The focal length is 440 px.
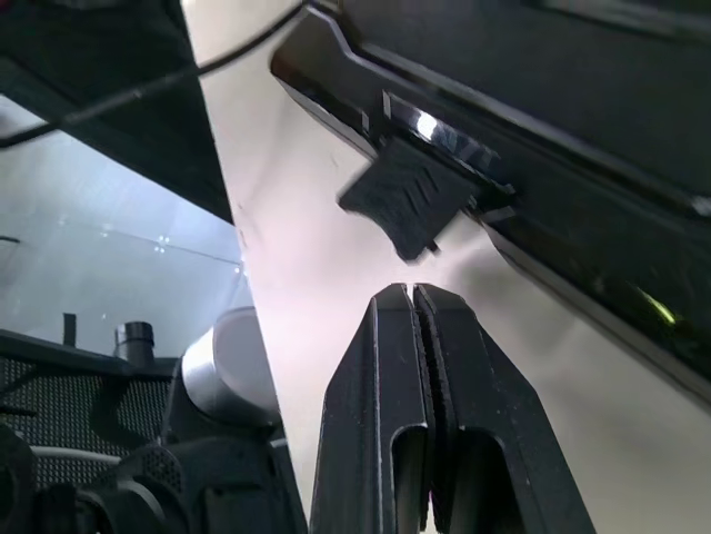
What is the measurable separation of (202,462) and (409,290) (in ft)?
0.640

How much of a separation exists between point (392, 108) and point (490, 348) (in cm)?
6.6

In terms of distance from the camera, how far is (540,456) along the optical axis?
0.057 meters

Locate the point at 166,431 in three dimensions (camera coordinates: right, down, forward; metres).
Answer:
(-0.126, 0.112, 0.298)

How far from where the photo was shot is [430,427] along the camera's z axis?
60 mm

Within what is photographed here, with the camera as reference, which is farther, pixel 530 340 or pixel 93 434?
pixel 93 434

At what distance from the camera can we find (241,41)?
0.719ft

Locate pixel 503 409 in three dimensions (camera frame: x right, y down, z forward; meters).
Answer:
(0.021, 0.020, 0.061)

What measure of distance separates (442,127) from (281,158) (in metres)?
0.097

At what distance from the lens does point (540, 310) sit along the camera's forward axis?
10.7cm

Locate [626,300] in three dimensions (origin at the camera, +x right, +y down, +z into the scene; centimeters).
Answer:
(5.1, 0.6, 8.1)

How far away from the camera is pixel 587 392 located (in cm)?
9.8

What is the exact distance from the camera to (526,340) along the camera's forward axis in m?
0.107

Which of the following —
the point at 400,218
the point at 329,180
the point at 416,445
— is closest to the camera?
the point at 416,445

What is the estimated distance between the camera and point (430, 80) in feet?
0.344

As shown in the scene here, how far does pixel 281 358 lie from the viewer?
0.509ft

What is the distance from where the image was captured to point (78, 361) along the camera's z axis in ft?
1.383

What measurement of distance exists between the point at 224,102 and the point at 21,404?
35.8 cm

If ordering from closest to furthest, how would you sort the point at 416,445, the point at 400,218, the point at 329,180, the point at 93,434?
the point at 416,445 < the point at 400,218 < the point at 329,180 < the point at 93,434

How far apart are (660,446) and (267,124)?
177 mm

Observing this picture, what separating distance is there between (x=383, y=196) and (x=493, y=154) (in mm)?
25

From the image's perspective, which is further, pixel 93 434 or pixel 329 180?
pixel 93 434

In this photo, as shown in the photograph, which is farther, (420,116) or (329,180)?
(329,180)
